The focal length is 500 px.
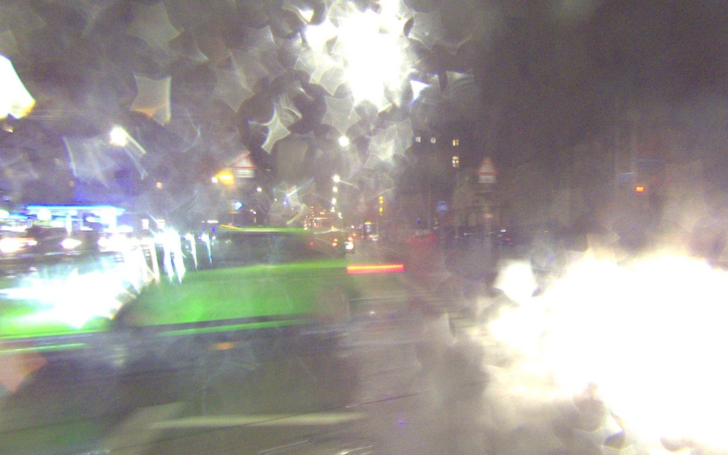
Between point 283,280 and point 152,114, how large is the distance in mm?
17315

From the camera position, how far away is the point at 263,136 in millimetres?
20812

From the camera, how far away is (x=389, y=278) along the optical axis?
258 inches

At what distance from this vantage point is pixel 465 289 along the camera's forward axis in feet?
36.1

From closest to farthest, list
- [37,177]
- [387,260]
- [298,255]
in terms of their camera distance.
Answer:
[298,255] < [387,260] < [37,177]

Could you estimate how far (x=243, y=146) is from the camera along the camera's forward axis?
20662 mm

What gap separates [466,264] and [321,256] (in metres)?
14.0

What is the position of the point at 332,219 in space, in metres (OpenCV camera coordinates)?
(-0.41, -0.09, 6.42)

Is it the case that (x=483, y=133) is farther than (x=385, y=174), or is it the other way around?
(x=385, y=174)

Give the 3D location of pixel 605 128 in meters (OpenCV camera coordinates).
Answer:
(13.73, -5.40, 28.31)

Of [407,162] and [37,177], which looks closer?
[407,162]

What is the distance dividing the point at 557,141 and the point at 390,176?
3366cm

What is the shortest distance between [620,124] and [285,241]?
27037 mm

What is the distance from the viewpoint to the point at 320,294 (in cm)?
610

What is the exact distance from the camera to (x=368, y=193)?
66079 mm

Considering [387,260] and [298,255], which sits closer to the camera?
[298,255]

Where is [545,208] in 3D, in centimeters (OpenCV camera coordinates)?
(1316, -133, 3614)

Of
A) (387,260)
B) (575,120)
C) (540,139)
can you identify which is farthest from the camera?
(540,139)

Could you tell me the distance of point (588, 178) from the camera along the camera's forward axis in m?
33.3

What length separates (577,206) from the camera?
3329 cm

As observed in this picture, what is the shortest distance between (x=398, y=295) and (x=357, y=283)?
615 mm

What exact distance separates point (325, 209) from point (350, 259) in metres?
0.68

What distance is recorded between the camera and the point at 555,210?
35.4 metres
